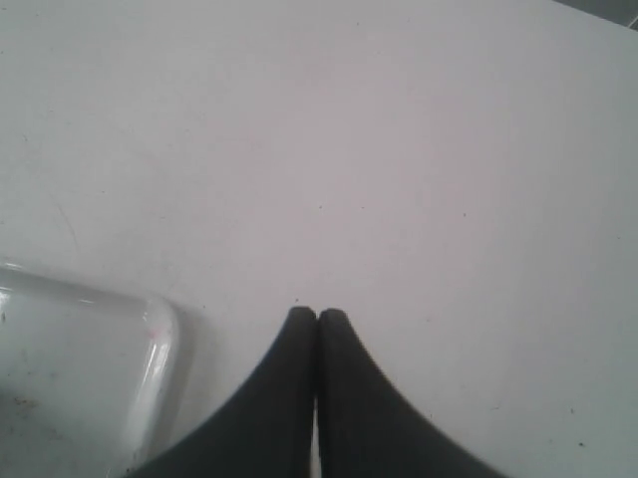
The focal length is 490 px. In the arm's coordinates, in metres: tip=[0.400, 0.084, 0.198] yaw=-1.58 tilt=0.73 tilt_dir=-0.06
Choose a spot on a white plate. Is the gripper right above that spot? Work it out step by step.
White plate: pixel (87, 351)
Spot straight below the gripper: (296, 384)
Offset right in the image ≈ -0.126 m
Offset up in the image ≈ 0.018 m
Image right, in the arm's axes = (cos(yaw), sin(yaw)) = (cos(-1.58), sin(-1.58)) = (-0.009, -1.000)
Image up, in the arm's axes = (-sin(yaw), cos(yaw)) = (1.000, -0.009)
Move = offset right × image right + offset up × image up = -0.126 × (-0.009, -1.000) + 0.018 × (1.000, -0.009) = (0.019, 0.126) m
Goal = tip + move = (0.400, 0.084) + (0.019, 0.126) = (0.419, 0.210) m
Distance to move = √(0.019² + 0.126²) = 0.127 m
Lined up (within 0.02 m)? 0.127 ≥ 0.02, so no
